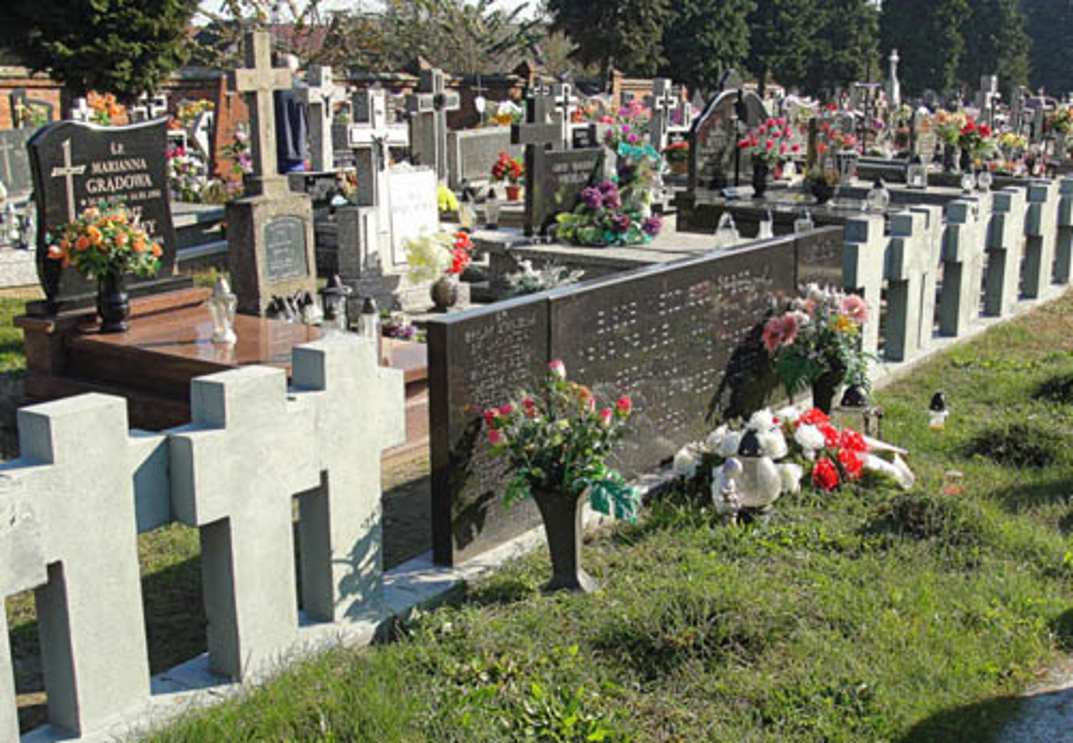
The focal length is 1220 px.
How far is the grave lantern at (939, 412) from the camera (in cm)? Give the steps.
Edges: (938, 390), (938, 429)
True size ≈ 23.8 cm
Size in pixels = 429 − 390 = 39 px
Depth = focal length × true size / size in pixels = 1220 × 23.8 / 39 = 744.5 cm
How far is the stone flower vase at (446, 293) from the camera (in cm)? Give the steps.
Edges: (446, 273), (446, 312)
True size ≈ 32.5 cm
Size in pixels = 312 − 273 = 39 px
Depth = focal length × true size / size in pixels = 1220 × 32.5 / 39 = 1016.7 cm
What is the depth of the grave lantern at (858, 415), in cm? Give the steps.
Edges: (859, 384), (859, 431)
True size ≈ 26.6 cm
Size in pixels = 431 − 384 = 47 px
Depth = focal length × true size / size in pixels = 1220 × 26.6 / 47 = 690.5 cm
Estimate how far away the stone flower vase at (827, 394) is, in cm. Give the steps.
Edges: (837, 370), (821, 411)
True size ≈ 27.0 cm
Size in pixels = √((837 − 821)² + (411 − 370)²) = 44 px
Depth = focal length × true size / size in pixels = 1220 × 27.0 / 44 = 748.6 cm
